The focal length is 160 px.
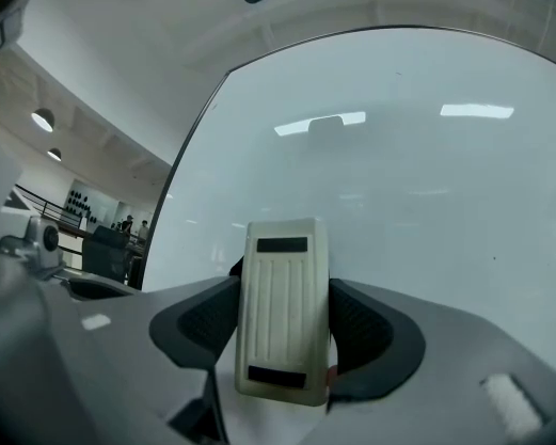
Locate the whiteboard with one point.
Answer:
[421, 175]

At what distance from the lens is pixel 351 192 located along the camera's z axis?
0.15 meters

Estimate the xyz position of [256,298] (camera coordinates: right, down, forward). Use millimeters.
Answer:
(-12, 44, 90)

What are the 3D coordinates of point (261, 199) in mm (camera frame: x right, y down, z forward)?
(-20, -29, 195)

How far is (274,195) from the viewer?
189 mm

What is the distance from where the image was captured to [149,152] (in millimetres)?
1743

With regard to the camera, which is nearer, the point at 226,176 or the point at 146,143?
the point at 226,176

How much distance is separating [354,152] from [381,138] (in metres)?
0.04

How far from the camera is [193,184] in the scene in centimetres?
26.6

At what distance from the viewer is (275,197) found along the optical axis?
18.8cm

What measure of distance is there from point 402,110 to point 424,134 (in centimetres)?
4.5

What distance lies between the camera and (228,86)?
33.7 cm

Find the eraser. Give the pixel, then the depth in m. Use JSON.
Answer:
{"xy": [284, 323], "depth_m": 0.082}

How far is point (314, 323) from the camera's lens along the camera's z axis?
79 millimetres

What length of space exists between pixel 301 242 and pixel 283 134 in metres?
0.18

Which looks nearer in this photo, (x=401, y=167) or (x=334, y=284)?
(x=334, y=284)

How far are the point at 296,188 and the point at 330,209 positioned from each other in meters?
0.05

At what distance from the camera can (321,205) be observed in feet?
0.53

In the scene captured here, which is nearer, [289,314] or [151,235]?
[289,314]
